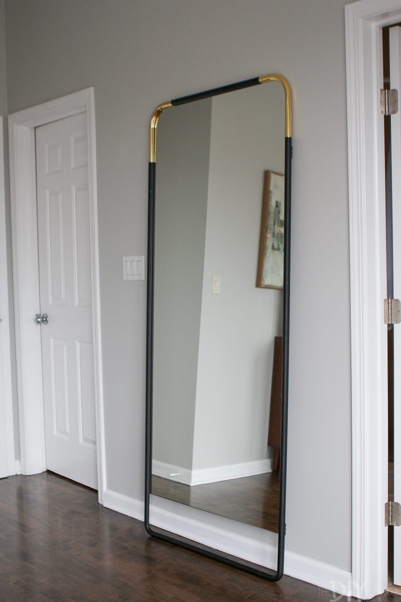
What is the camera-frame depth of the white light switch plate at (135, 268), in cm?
300.0
